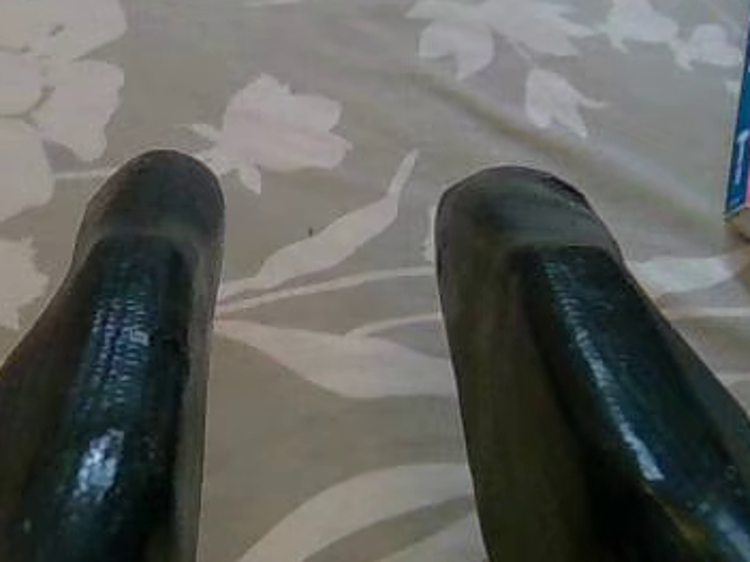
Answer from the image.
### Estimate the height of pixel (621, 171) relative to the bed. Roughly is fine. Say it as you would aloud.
Zero millimetres.

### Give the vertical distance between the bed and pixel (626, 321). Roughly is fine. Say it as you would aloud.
One hundred fifty-eight millimetres.

